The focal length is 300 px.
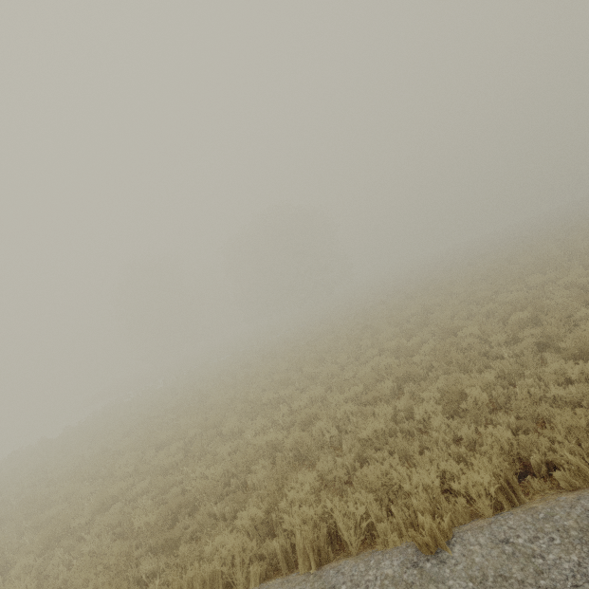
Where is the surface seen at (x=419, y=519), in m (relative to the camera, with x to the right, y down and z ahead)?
(1.51, 2.71, 3.65)

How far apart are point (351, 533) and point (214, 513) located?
11.4 feet

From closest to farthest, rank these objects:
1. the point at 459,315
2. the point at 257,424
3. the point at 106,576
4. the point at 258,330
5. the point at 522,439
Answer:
1. the point at 522,439
2. the point at 106,576
3. the point at 257,424
4. the point at 459,315
5. the point at 258,330

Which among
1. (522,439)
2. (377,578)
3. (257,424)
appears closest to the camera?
(377,578)

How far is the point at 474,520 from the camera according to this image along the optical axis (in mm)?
3919

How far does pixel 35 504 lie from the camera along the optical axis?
33.8 feet

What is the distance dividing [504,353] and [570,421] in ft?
11.1

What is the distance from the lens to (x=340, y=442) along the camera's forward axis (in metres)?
7.45

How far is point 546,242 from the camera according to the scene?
2071 cm

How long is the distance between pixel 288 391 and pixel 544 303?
29.8ft

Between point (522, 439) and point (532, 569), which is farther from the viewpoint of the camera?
point (522, 439)

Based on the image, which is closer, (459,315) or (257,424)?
(257,424)

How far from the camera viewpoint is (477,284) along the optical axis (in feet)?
55.2

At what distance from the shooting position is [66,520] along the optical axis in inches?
316

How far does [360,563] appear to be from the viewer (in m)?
3.71

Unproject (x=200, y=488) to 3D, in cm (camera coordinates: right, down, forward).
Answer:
(-212, 439, 688)

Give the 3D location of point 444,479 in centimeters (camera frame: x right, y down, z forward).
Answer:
(254, 314, 514)

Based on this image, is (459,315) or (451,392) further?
(459,315)

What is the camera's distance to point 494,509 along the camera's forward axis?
4022mm

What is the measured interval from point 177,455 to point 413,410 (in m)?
7.30
